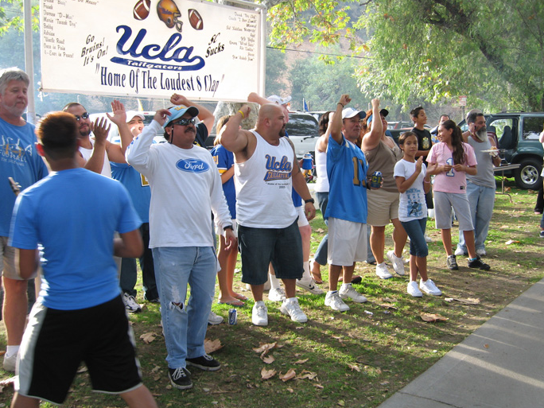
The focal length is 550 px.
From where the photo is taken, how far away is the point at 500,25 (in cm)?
1847

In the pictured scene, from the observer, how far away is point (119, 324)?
2.73 meters

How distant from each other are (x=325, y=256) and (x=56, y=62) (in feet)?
11.8

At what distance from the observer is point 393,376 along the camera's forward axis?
4057 mm

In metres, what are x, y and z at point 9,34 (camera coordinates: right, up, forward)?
(-30.03, 19.38, 63.09)

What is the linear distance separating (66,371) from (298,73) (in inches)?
2891

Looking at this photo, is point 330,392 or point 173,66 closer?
point 330,392

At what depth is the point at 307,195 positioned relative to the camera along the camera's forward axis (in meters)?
5.32

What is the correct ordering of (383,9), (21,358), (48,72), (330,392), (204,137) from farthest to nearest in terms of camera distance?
(383,9) → (204,137) → (48,72) → (330,392) → (21,358)

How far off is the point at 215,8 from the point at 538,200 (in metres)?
7.70

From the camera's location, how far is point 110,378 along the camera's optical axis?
2.68 m

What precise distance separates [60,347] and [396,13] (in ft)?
64.0

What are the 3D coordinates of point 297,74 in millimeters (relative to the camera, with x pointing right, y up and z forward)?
(3507, 17558, 73589)

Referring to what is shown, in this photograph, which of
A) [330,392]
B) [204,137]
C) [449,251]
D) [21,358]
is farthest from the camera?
[449,251]

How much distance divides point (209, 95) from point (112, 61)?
1026 mm

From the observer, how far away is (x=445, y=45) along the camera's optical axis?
64.5 feet

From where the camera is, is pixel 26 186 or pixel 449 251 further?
pixel 449 251

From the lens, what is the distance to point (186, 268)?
3848 mm

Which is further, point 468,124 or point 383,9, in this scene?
point 383,9

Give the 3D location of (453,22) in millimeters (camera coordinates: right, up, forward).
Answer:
(6583, 6569, 19492)

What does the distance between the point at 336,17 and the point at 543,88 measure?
7.87m

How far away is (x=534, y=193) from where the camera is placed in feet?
48.9

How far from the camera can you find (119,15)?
493 centimetres
